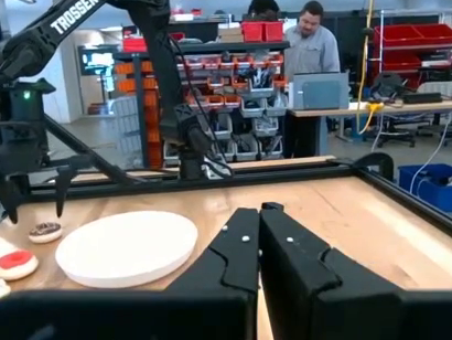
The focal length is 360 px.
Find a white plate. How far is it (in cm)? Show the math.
Location: (128, 247)
Edges: (59, 265), (197, 234)
Apparent span = sqrt((197 - 59)**2 + (265 - 234)**2) = 141 px
True span ~ 18.7 cm
Distance from the camera = focal length * true span / apparent span = 360 * 18.7 / 141 = 47.7 cm
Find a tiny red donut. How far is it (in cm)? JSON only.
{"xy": [15, 258], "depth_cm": 47.6}
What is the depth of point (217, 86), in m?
2.409
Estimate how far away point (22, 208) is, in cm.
72.0
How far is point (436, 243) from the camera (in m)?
0.494
